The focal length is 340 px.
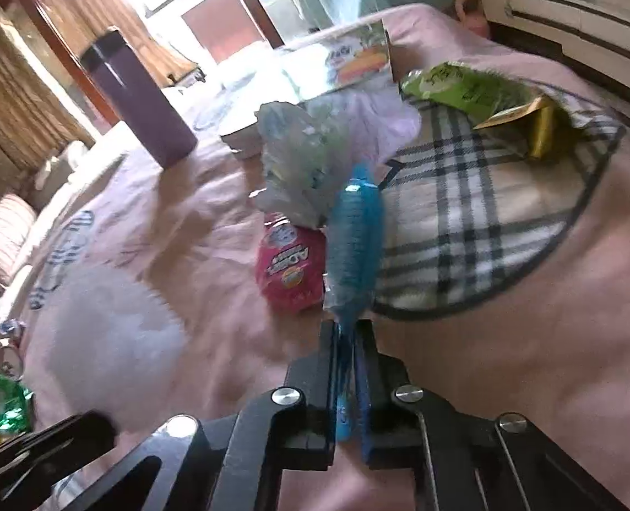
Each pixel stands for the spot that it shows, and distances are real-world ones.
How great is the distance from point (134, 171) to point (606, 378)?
584 millimetres

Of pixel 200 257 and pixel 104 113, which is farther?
pixel 104 113

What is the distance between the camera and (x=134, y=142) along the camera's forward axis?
50.57 inches

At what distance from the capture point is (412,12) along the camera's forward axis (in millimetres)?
362

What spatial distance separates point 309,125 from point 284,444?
13.4 centimetres

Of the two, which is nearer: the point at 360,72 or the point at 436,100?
the point at 436,100

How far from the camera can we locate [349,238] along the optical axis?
0.350 feet

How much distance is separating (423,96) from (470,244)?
0.104 meters

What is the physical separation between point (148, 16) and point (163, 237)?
376.5 centimetres

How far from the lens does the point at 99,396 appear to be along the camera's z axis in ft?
0.354

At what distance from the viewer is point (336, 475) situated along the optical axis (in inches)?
4.41

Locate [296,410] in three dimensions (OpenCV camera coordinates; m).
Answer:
(-0.005, 0.038, 0.077)

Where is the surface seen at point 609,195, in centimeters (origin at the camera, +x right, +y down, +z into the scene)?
(13.6, -2.7, 11.1)

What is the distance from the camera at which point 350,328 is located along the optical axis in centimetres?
11.3

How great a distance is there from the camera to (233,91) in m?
0.462

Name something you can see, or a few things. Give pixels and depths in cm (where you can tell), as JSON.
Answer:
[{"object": "flat blue plastic package", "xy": [354, 238], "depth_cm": 10.6}, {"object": "white TV cabinet", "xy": [609, 28]}, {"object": "pink snack packet", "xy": [291, 271], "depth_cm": 17.3}, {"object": "green snack bag", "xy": [472, 89], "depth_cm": 17.2}]

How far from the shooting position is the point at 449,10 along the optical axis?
110.7cm

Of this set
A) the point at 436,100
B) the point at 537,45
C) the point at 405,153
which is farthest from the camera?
the point at 537,45
